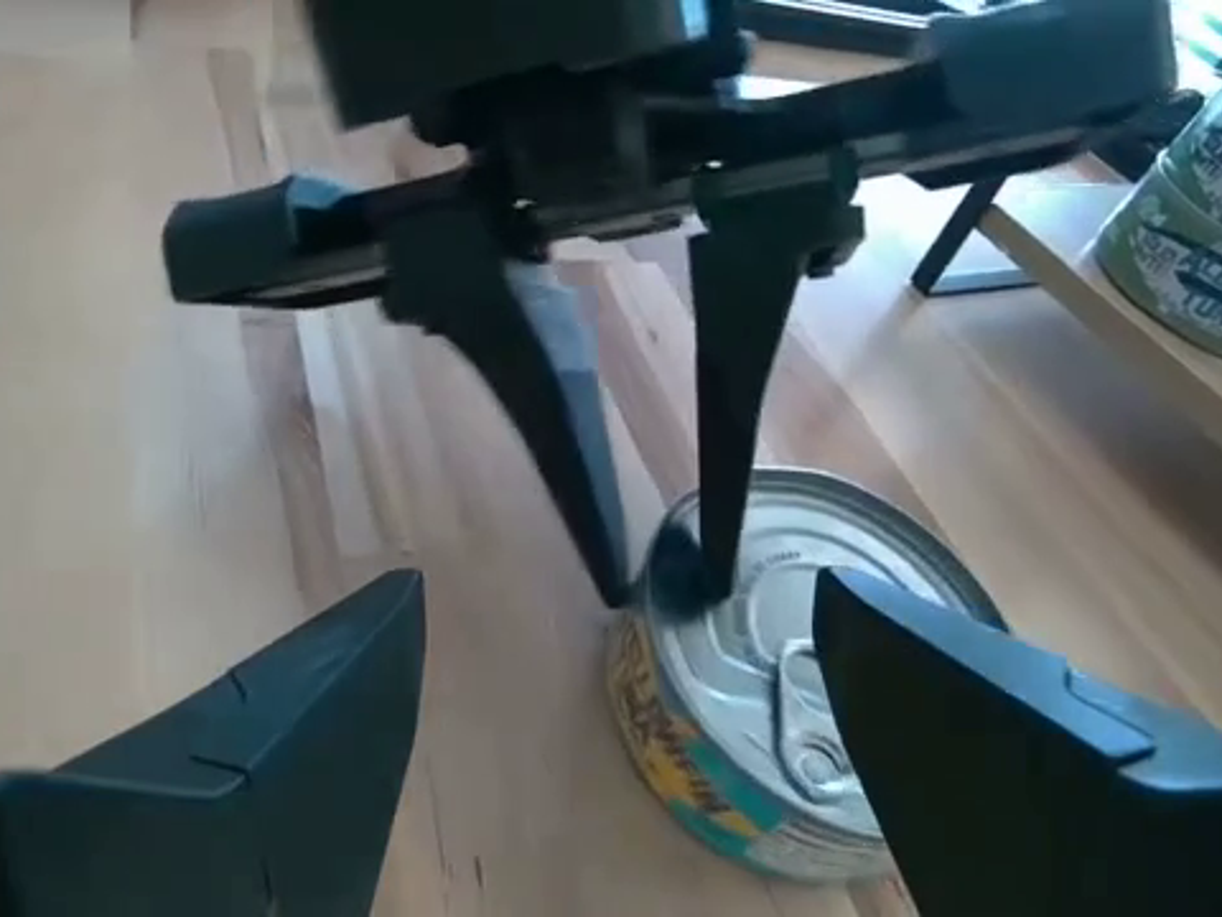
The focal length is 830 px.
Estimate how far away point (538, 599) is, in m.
0.196
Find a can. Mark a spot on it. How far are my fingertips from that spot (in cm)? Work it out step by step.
Where the fingertips would meet: at (633, 602), depth ≈ 10.9 cm
Can: at (716, 686), depth ≈ 15.8 cm
Ahead = object depth - fingertip depth = 15.8 - 10.9 = 4.9 cm
Right of the fingertips ≈ 2.1 cm
Down from the fingertips ≈ 2.4 cm
Total distance = √(ahead² + right² + down²) = √(4.9² + 2.1² + 2.4²) = 5.8 cm
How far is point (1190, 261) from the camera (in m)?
0.282
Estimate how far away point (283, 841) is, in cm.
6.4
